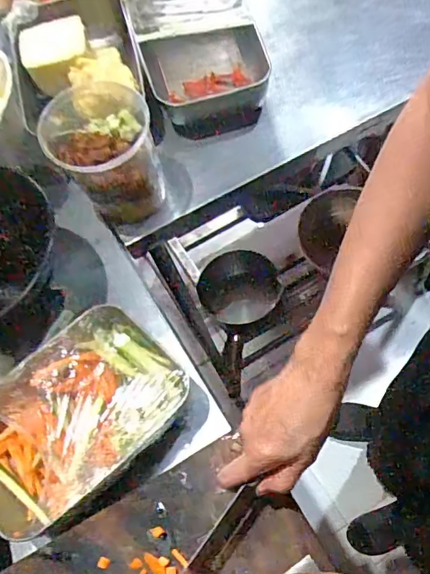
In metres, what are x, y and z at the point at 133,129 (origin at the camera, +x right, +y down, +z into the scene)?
(-0.082, -0.163, 0.622)

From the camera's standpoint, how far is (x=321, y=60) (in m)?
0.732

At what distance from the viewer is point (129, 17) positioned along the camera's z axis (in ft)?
2.453

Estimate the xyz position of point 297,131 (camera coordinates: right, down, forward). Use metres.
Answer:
(0.116, -0.189, 0.676)

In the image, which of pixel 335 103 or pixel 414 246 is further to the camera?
pixel 335 103

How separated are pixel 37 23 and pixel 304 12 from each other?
367mm

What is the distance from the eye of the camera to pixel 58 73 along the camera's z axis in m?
0.738

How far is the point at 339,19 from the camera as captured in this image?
76.7 cm

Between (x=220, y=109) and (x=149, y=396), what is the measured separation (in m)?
0.391

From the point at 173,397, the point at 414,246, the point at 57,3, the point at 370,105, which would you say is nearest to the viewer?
the point at 414,246

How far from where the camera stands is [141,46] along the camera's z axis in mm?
709

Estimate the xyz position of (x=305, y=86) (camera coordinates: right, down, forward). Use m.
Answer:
(0.130, -0.253, 0.707)

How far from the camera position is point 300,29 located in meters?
0.764

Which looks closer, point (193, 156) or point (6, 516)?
point (6, 516)

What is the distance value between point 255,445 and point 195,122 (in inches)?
18.26

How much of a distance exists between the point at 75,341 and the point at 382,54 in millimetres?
571

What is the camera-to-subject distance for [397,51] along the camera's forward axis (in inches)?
28.70

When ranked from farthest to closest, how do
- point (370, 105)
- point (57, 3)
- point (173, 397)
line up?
point (57, 3) > point (370, 105) > point (173, 397)

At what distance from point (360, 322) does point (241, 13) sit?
510 mm

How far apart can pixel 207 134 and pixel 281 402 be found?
1.451 ft

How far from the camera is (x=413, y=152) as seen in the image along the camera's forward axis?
35.5 cm

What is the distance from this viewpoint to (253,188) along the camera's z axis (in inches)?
27.28

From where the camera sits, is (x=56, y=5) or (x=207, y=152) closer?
(x=207, y=152)
